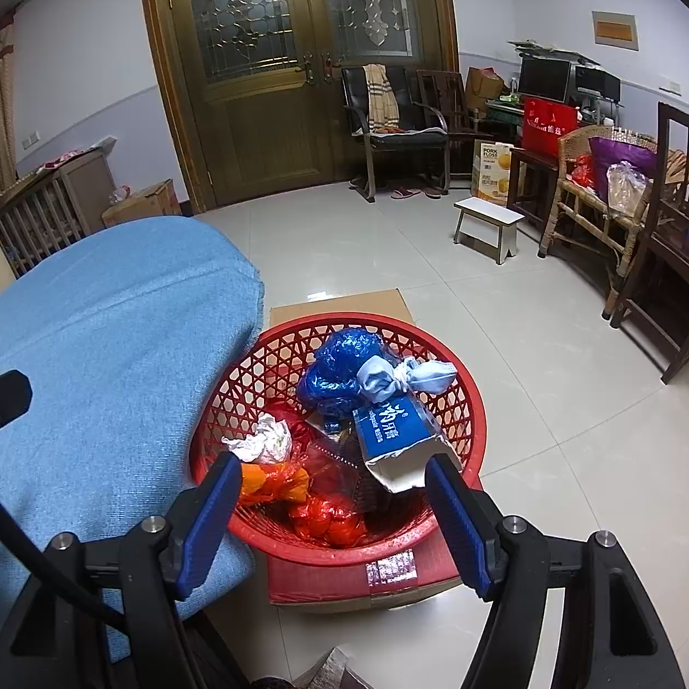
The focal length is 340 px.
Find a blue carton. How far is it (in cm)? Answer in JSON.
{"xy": [399, 434], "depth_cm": 23.6}
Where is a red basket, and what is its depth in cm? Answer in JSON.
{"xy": [268, 374], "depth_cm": 35.0}
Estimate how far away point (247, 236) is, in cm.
187.0
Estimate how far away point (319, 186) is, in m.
2.37
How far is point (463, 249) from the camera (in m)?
1.49
